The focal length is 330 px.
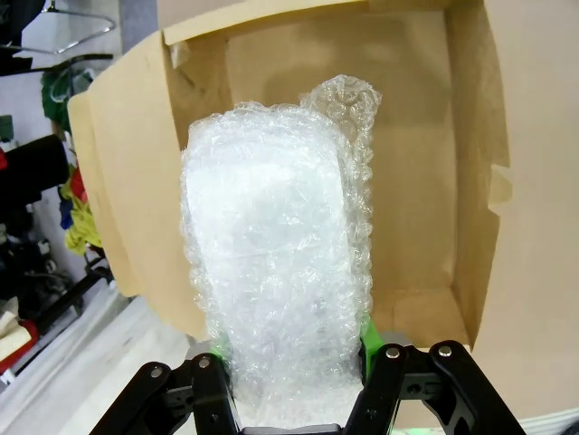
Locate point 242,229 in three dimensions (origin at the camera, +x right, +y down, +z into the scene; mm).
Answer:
(-15, 2, 97)

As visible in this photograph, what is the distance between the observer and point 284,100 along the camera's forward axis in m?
0.25

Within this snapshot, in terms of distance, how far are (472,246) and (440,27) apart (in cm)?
16.5

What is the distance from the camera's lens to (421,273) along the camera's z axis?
0.903 feet

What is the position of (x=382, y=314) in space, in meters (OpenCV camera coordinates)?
(0.072, 0.075, 0.254)

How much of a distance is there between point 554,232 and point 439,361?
0.23 m

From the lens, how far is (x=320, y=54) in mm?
229

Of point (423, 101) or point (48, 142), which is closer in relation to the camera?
point (423, 101)

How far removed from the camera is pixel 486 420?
0.220 feet

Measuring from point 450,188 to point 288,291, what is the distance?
7.70 inches

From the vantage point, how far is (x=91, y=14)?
3.696ft

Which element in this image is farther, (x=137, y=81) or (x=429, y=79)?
(x=429, y=79)

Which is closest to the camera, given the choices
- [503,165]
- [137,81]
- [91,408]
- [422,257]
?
[503,165]

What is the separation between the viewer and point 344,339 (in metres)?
0.11

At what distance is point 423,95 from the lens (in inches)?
8.74

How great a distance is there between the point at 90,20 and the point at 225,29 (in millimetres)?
1608

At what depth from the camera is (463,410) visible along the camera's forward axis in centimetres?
7.8

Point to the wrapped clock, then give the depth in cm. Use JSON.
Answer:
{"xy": [276, 273], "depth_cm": 10.2}
